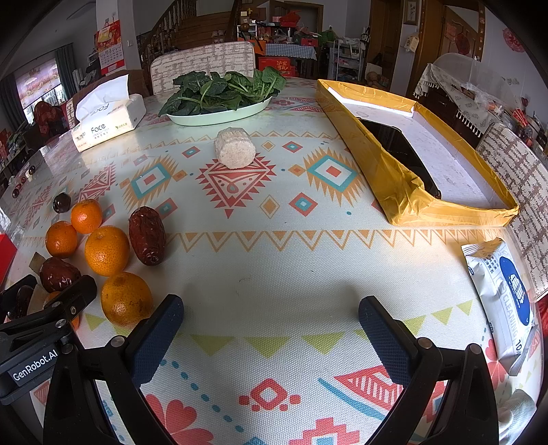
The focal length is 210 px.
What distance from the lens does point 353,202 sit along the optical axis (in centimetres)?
16.6

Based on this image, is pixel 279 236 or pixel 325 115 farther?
pixel 325 115

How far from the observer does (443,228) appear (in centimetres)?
14.9

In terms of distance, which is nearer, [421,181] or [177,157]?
[421,181]

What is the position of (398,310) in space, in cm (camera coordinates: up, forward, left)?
(-4.7, 11.0, -8.2)

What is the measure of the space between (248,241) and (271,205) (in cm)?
3.8

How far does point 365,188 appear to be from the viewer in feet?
0.58

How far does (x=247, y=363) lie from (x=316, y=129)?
267mm

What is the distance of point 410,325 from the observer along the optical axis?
0.338 ft

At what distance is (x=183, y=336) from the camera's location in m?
0.10

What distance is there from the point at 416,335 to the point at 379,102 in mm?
415

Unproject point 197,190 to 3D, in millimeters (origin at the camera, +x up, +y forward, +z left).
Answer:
(41, 175, 64)

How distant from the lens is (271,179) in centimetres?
18.2

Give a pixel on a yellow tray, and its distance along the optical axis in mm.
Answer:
(394, 184), 137 mm

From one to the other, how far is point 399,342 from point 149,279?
14.7 cm

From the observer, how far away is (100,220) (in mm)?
148

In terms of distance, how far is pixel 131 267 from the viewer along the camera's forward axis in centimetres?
12.8

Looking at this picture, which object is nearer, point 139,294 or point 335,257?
point 139,294
